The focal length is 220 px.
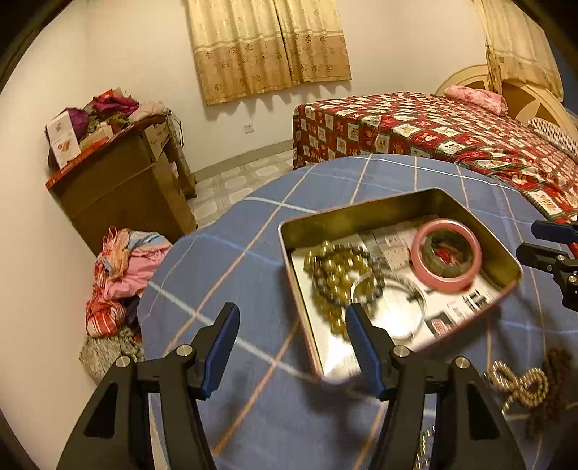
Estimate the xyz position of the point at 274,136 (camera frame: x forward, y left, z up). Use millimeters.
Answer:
(2075, 178, 1151)

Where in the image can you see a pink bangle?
(448, 260)

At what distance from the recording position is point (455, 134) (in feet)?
1.546

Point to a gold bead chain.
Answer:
(520, 387)

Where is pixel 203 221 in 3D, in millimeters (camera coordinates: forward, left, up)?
(1478, 622, 198)

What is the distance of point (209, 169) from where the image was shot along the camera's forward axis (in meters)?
2.015

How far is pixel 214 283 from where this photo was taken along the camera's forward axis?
220 mm

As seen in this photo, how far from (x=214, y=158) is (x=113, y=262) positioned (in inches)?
62.55

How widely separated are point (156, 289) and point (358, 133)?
0.864 meters

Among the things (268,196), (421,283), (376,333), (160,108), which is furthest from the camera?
(160,108)

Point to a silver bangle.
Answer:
(419, 307)

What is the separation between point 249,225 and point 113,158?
0.914 meters

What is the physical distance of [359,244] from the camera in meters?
0.233

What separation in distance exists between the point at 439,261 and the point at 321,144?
1115mm

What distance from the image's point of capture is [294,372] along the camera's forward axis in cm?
15.0

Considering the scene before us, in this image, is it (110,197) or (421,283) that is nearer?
(421,283)

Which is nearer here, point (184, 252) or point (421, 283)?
point (421, 283)

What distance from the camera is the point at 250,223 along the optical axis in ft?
0.939

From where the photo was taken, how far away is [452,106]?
1003 millimetres

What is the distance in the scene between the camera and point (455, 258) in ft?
0.608

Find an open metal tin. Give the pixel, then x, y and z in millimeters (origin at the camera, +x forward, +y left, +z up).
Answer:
[361, 213], at (225, -74, 37)
